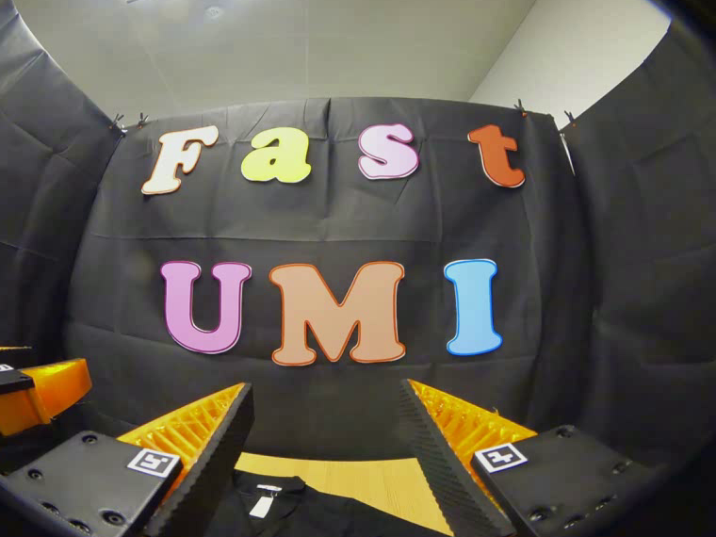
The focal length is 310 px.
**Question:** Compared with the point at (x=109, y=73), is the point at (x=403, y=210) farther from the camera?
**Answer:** no

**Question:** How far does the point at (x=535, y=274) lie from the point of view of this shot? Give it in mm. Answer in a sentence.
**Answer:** From where the picture was taken, the point at (x=535, y=274) is about 824 millimeters away.

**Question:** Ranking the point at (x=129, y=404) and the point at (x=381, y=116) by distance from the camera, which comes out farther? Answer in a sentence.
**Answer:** Of the pair the point at (x=129, y=404) and the point at (x=381, y=116), the one farther out is the point at (x=381, y=116).

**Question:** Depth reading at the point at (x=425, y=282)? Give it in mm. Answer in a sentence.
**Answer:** The depth of the point at (x=425, y=282) is 829 millimeters.

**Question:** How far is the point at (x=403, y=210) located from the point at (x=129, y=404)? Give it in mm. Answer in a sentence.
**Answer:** The actual distance between the point at (x=403, y=210) and the point at (x=129, y=404) is close to 1092 millimeters.

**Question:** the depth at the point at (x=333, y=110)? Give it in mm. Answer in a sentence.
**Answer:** The point at (x=333, y=110) sits 996 millimeters from the camera.

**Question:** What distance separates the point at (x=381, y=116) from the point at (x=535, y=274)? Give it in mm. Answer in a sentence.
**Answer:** The segment joining the point at (x=381, y=116) and the point at (x=535, y=274) has a length of 779 millimeters.

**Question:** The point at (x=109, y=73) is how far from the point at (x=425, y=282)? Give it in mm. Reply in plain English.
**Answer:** Straight-line distance, the point at (x=425, y=282) to the point at (x=109, y=73): 2598 millimeters.

